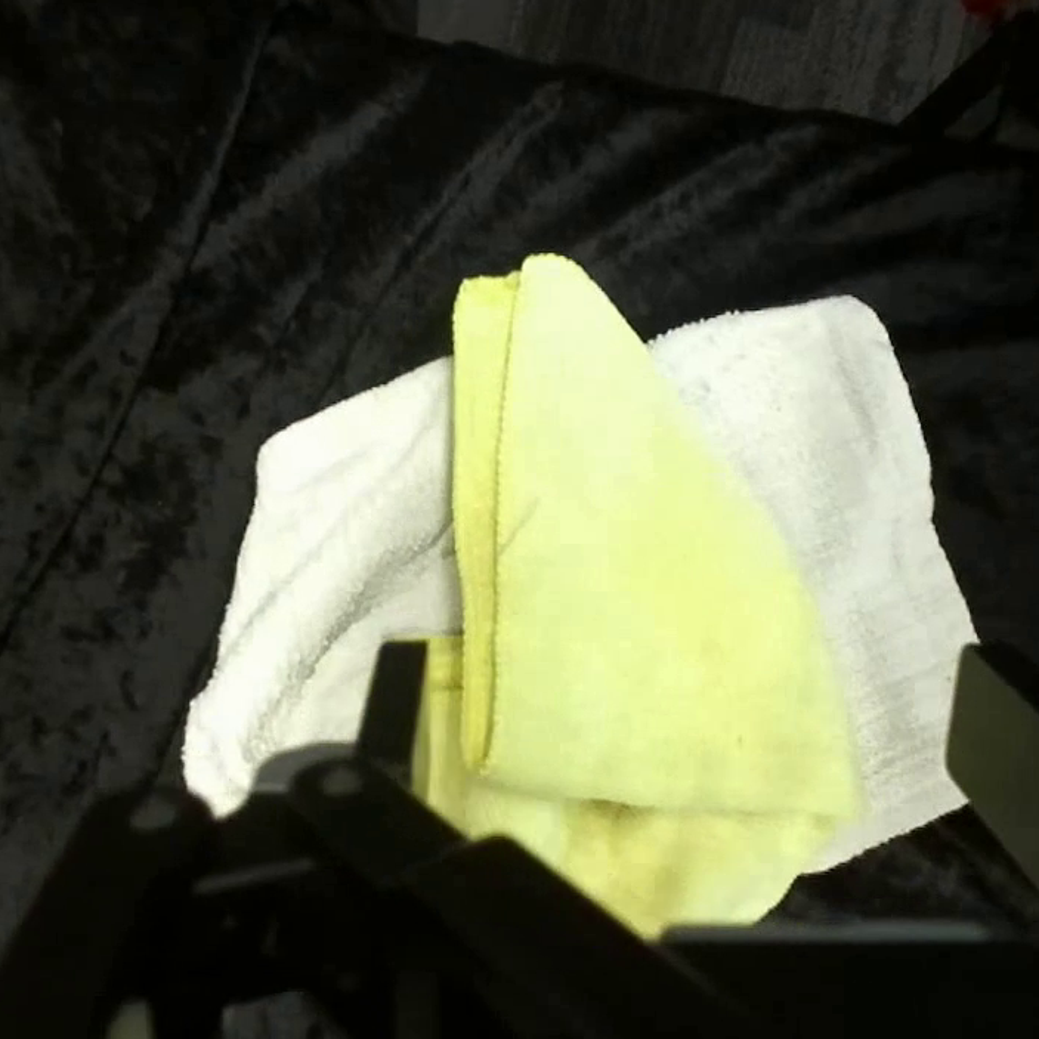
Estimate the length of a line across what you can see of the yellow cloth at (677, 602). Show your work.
Real size ~ 11.2 cm
Endpoints: (462, 584), (817, 614)
Size in the image = sqrt((817 - 462)**2 + (614 - 584)**2) = 356 px
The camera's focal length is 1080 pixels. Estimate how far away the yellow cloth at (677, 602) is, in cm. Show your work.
Depth = focal length * real size / size in the image = 1080 * 11.2 / 356 = 34.0 cm
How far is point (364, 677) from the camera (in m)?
0.33
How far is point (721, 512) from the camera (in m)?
0.33
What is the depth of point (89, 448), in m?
0.37
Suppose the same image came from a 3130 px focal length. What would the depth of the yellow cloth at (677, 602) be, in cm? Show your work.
Depth = focal length * real size / size in the image = 3130 * 11.2 / 356 = 98.5 cm
